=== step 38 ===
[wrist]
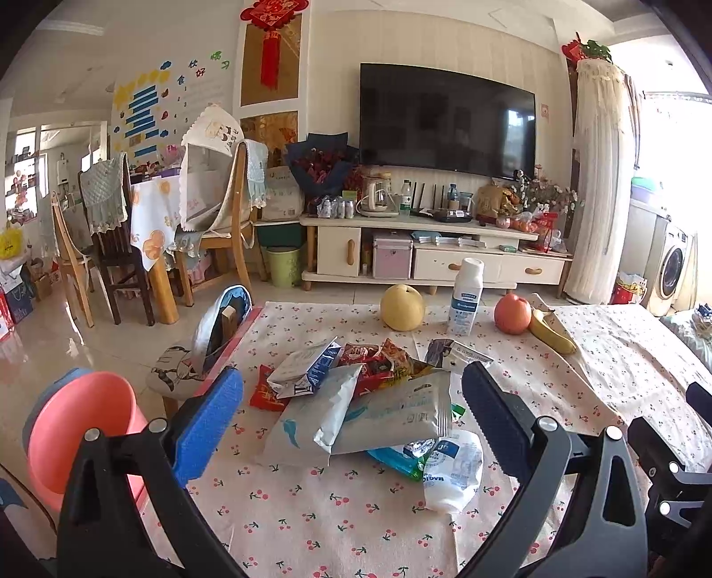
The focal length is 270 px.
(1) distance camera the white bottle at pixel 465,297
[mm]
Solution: 435 millimeters.
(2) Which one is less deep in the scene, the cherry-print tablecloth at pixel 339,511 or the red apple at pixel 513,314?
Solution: The cherry-print tablecloth.
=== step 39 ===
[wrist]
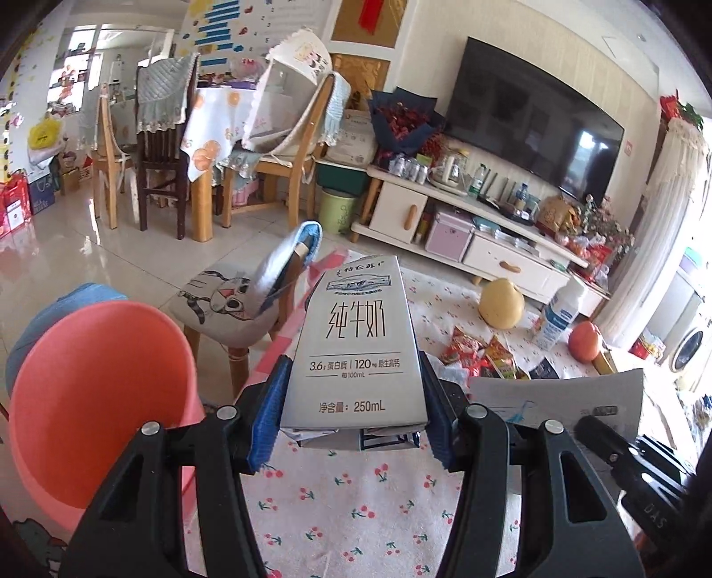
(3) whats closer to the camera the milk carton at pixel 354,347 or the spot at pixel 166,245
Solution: The milk carton at pixel 354,347.
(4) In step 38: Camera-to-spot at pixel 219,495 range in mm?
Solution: 188 millimeters.
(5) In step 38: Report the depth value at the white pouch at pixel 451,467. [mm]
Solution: 216 millimeters.
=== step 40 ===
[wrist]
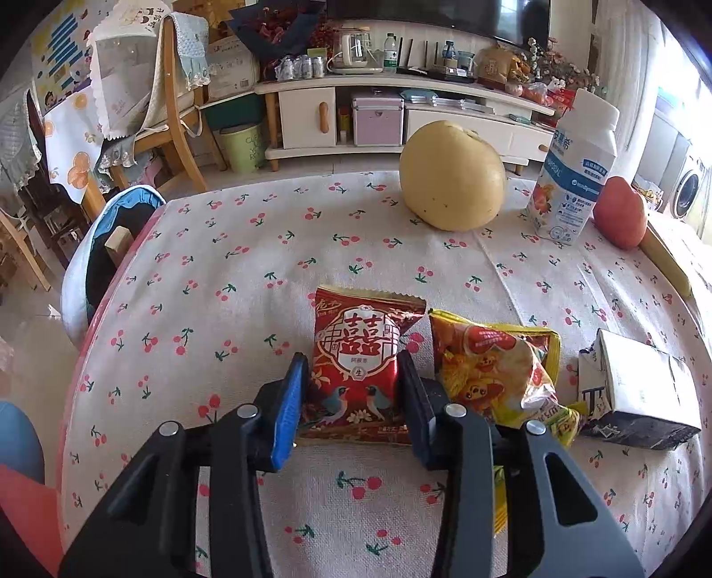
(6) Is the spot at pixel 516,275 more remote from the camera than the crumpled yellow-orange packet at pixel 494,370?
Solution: Yes.
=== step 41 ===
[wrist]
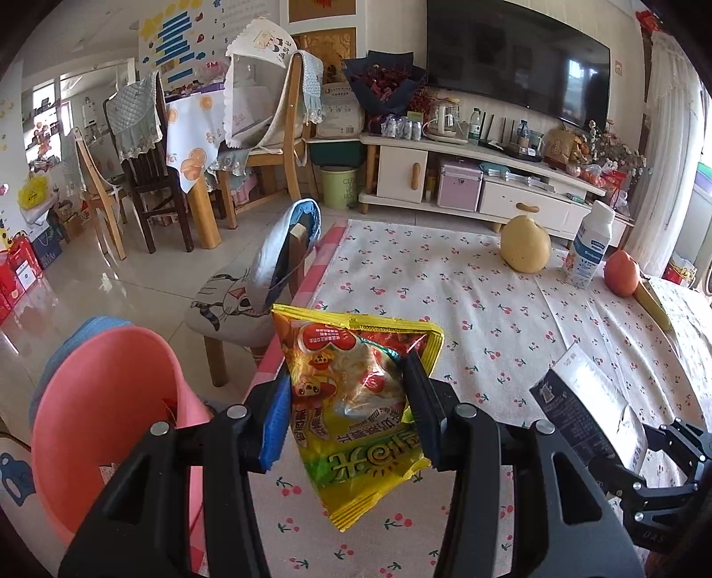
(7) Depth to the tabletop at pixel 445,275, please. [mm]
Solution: 337 millimeters.
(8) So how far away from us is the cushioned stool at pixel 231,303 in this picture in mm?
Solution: 572 millimeters.
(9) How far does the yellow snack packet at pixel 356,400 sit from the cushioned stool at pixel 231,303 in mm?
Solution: 546 millimeters.
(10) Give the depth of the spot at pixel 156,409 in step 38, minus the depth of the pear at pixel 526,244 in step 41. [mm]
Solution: 444 millimeters.
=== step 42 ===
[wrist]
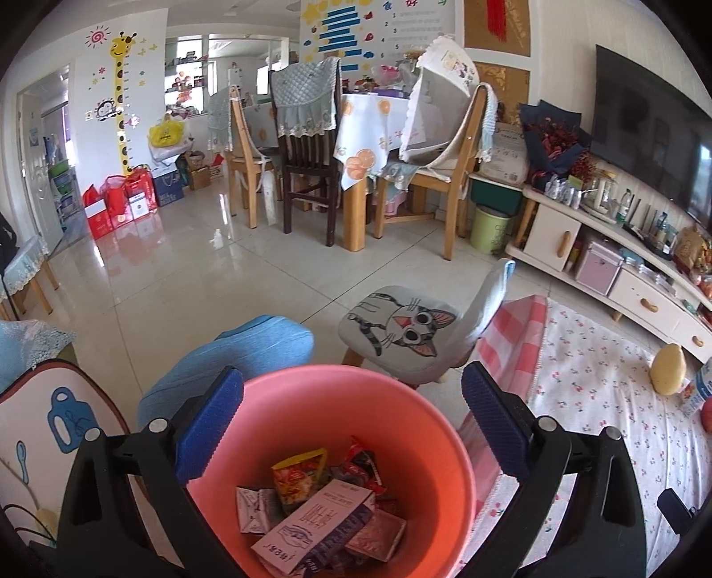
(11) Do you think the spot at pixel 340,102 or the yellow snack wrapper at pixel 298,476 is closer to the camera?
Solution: The yellow snack wrapper at pixel 298,476.
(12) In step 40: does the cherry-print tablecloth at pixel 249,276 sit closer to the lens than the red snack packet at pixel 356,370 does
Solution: No.
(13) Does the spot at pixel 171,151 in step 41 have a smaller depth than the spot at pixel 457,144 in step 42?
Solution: Yes.
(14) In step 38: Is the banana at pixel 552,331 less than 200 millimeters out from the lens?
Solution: No.
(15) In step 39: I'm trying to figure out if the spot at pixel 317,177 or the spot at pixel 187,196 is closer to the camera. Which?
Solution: The spot at pixel 187,196.
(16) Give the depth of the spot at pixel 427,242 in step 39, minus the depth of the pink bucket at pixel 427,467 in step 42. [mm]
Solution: 1223 millimeters.
